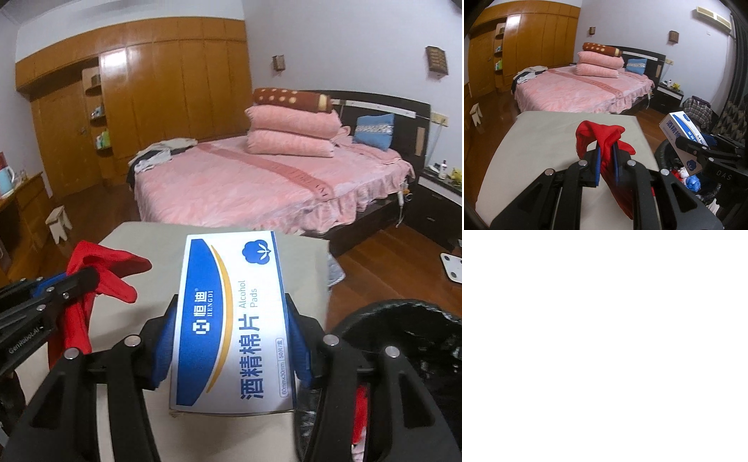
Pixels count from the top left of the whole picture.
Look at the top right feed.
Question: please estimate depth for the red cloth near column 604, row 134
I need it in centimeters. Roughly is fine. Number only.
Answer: 11

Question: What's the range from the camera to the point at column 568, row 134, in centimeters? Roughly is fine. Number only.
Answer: 38

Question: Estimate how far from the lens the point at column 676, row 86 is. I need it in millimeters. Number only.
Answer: 1643

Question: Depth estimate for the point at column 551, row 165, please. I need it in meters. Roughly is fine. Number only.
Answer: 0.26

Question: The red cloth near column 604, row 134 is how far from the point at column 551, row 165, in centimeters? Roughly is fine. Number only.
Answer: 25

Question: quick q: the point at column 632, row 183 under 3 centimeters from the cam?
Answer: No.

